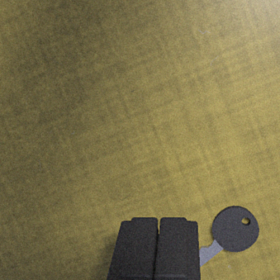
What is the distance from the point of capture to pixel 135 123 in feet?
0.545

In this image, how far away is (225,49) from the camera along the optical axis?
155mm

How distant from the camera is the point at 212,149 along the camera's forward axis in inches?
6.41

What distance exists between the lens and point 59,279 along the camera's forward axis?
185 millimetres

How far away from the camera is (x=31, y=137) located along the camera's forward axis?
0.175 meters

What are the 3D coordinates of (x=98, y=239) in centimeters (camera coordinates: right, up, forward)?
(-1.9, -4.7, 17.9)

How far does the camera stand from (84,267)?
182 millimetres

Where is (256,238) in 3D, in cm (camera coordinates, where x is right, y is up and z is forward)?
(5.2, -4.4, 16.3)

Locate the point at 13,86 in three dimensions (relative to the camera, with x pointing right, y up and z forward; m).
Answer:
(-0.057, 0.024, 0.172)

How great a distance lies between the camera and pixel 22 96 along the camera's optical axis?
17.2 cm

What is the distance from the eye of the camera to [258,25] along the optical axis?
0.151 metres

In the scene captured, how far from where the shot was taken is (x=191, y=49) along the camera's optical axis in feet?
0.514
